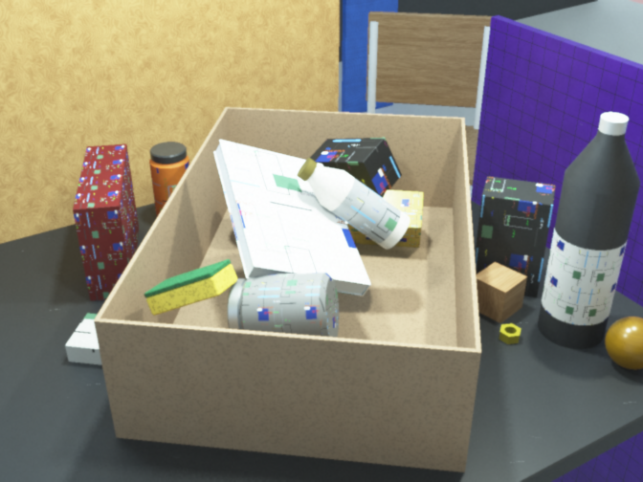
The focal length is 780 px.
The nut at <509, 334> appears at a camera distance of one hundred four centimetres.
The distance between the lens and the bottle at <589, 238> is ninety-five centimetres.
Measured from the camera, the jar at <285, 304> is eighty-seven centimetres away.
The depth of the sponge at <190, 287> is eighty-seven centimetres.
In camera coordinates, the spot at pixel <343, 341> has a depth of seventy-eight centimetres.
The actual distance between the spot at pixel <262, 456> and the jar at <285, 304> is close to seventeen centimetres.
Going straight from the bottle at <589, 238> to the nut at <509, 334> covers seventeen centimetres.
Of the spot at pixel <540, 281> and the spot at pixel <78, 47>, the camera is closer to the spot at pixel <540, 281>.
